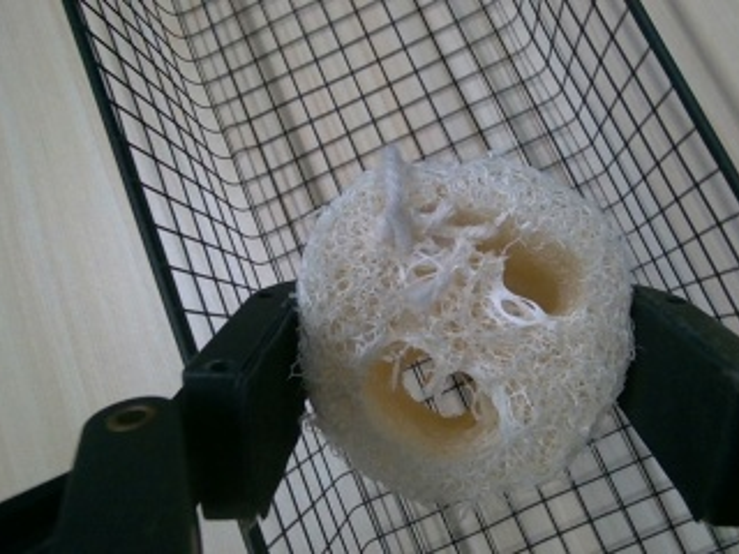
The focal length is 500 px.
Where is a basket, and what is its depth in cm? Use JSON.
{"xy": [259, 93], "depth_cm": 22.8}
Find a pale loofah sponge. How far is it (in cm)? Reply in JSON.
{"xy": [465, 280], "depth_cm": 7.3}
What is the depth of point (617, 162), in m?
0.205
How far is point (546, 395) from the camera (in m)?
0.073
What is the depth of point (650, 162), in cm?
20.4
